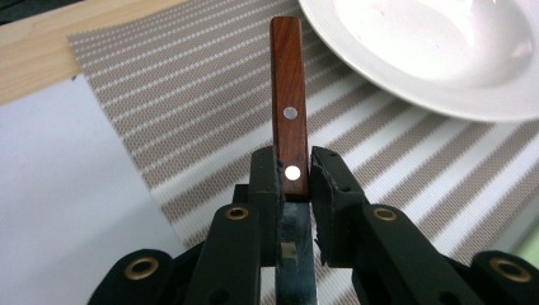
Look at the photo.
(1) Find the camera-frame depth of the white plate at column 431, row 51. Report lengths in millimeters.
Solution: Close to 210 mm.
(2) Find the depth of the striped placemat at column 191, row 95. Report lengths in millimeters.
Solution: Close to 178 mm.
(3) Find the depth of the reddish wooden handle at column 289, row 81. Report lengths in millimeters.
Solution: Close to 107 mm.
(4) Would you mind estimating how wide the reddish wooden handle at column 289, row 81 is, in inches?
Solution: Something like 0.5 in.
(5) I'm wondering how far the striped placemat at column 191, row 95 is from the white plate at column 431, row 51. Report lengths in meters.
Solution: Approximately 0.183 m.
